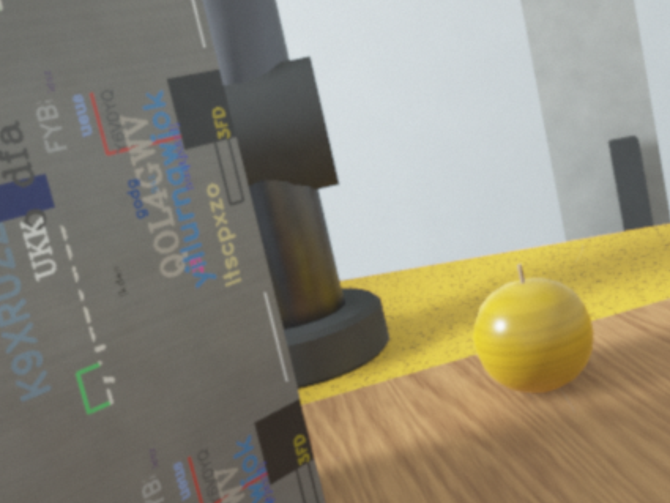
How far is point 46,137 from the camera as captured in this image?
1.076 ft

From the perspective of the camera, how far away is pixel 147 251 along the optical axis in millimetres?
353

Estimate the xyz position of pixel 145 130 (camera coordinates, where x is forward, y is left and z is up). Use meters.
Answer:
(0.352, 0.073, 0.048)

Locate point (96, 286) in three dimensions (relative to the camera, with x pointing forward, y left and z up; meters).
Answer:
(0.341, 0.088, -0.012)

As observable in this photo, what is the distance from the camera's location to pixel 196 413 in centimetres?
36.8

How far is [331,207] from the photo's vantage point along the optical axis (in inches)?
99.87

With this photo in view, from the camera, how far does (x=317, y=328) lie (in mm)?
579

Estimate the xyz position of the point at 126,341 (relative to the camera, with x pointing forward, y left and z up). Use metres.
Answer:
(0.349, 0.078, -0.034)

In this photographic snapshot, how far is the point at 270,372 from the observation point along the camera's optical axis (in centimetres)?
39.0

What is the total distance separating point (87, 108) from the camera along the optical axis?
1.106 ft

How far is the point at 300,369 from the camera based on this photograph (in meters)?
0.574

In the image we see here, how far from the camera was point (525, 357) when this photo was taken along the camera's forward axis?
17.73 inches
